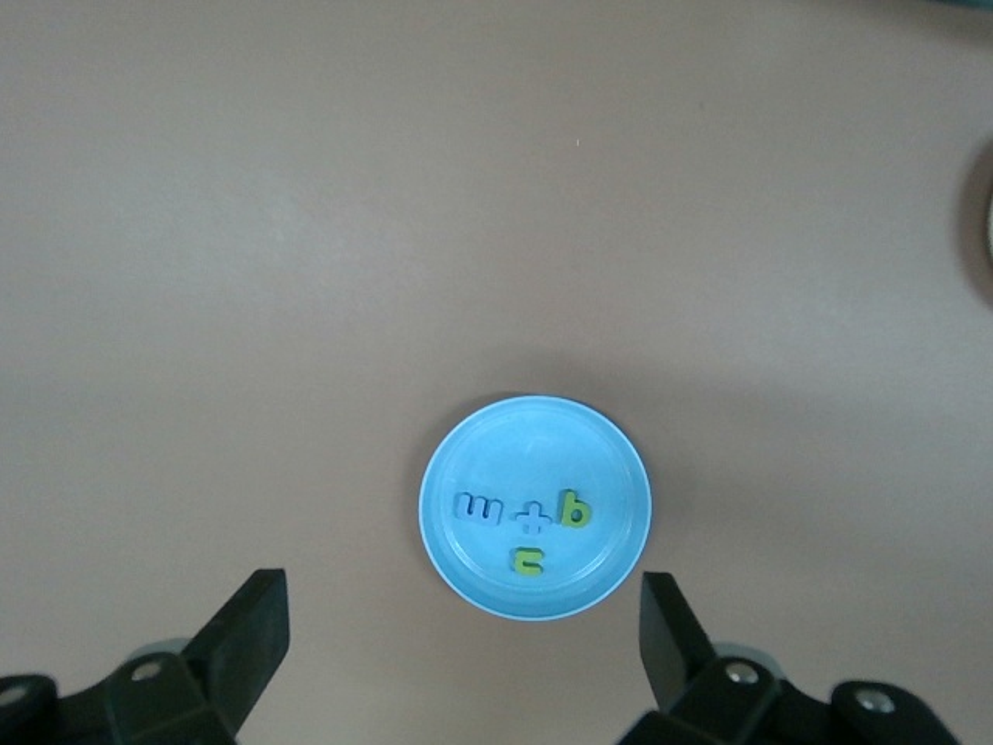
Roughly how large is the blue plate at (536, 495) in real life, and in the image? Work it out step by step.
True size ≈ 19.8 cm
Edges: (421, 508), (650, 508)
Apparent size = 650 - 421 = 229 px
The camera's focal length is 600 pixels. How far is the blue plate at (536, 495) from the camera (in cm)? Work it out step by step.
Depth = focal length * true size / apparent size = 600 * 19.8 / 229 = 51.9 cm
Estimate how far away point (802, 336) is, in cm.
53.5
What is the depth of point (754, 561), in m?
0.559
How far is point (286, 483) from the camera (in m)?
0.534
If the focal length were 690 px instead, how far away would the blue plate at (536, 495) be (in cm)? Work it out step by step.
Depth = focal length * true size / apparent size = 690 * 19.8 / 229 = 59.7 cm
